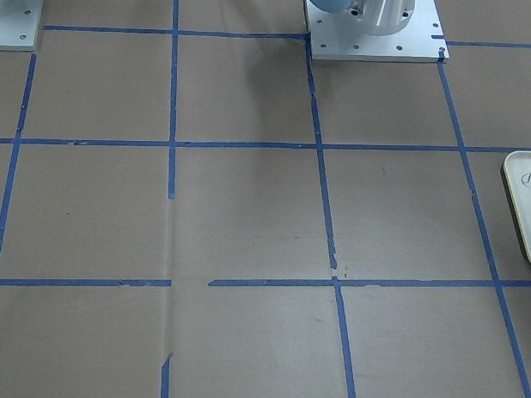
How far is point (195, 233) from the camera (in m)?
0.896
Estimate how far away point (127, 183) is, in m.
0.937
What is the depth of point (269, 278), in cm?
86.3
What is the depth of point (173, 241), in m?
0.884
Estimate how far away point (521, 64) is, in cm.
109.2
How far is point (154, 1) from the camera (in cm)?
112.8
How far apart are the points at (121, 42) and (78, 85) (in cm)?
11.8
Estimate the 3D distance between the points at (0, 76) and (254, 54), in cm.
44.5
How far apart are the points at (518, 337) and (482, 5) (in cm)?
65.8
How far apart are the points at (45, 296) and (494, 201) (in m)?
0.698
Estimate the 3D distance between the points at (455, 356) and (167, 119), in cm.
56.5
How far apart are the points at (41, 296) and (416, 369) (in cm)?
52.3
